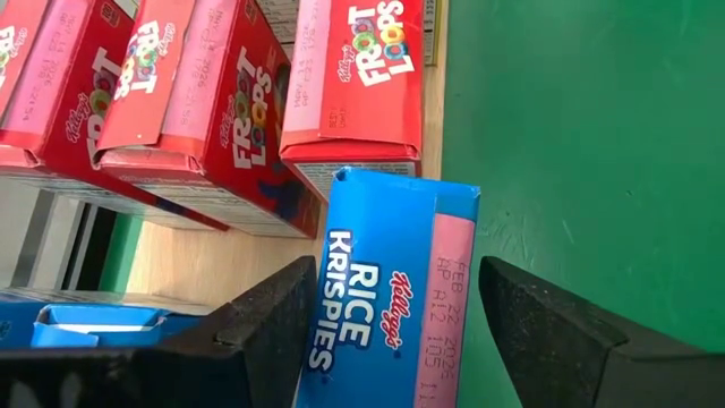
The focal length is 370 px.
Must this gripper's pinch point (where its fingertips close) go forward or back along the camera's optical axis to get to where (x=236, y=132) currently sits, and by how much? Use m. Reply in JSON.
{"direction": "forward", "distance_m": 0.020}

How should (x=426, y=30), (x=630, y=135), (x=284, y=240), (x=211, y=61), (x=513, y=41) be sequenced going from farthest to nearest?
(x=513, y=41) → (x=630, y=135) → (x=284, y=240) → (x=426, y=30) → (x=211, y=61)

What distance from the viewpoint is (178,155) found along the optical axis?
113 millimetres

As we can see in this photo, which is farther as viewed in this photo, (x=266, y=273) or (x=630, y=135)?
(x=630, y=135)

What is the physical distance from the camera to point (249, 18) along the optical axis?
135 millimetres

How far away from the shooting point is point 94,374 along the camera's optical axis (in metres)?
0.036

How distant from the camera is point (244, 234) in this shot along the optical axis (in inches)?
9.09

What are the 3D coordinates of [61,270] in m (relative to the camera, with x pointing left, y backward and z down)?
(0.236, -0.282, 0.049)

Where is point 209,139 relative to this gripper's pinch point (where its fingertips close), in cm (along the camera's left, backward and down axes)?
(5.9, -0.4, -4.0)

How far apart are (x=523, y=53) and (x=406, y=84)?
0.228 meters

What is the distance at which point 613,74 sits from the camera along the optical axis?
0.886 ft

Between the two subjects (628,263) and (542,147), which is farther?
(542,147)

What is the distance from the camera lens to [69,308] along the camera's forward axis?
0.105 m

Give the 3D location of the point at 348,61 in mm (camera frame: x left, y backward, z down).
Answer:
(5, -109, -43)

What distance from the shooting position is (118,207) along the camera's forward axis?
184mm

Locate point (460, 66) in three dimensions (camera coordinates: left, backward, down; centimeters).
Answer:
(-7.5, -29.1, -11.2)

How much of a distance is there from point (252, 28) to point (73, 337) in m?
0.115

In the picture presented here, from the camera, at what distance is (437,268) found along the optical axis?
87 millimetres

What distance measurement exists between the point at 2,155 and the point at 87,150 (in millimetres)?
23

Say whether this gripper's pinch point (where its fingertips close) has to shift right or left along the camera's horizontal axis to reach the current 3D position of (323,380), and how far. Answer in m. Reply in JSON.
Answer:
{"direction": "left", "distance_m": 0.020}

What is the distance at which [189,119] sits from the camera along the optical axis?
11.3 centimetres

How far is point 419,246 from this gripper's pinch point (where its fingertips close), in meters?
0.024

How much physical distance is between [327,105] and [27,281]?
32.5 cm

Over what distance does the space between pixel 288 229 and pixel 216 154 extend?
83mm

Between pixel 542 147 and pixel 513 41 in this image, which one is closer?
pixel 542 147

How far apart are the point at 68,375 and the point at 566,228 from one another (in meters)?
0.269

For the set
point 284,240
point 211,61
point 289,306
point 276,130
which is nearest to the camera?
point 289,306
